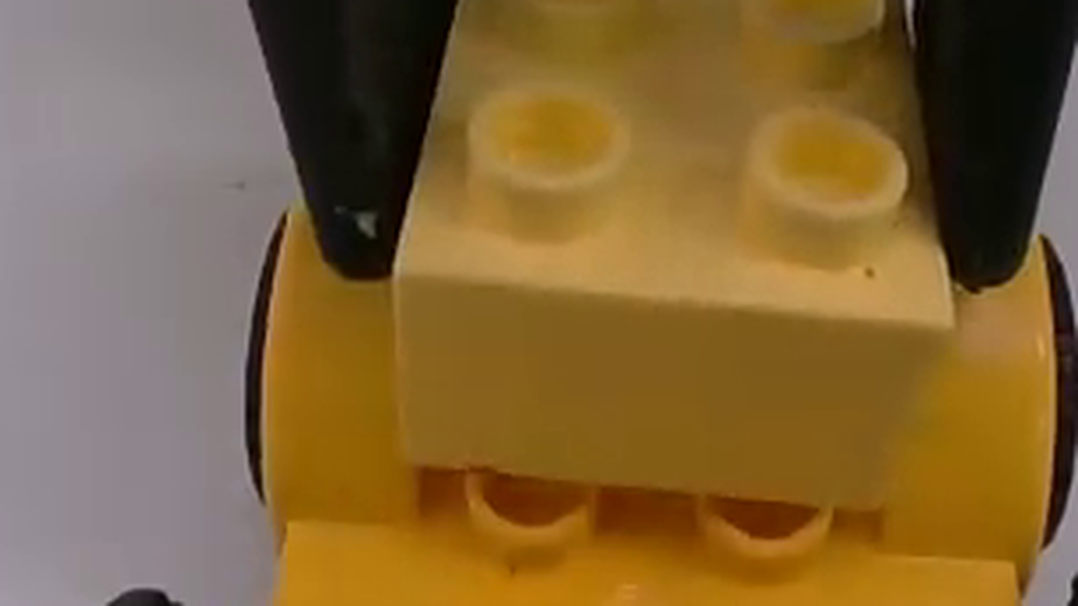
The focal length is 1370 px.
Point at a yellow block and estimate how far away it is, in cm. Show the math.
Pixel: (673, 274)
Endpoints: (414, 191), (936, 246)
Span in pixels = √((936 - 414)² + (246 - 191)²) = 525 px
True span ≈ 3.2 cm
Distance = focal length × true span / span in pixels = 1370 × 3.2 / 525 = 8.4 cm
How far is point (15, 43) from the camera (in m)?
0.160
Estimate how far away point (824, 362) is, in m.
0.080
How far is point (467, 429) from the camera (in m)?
0.086
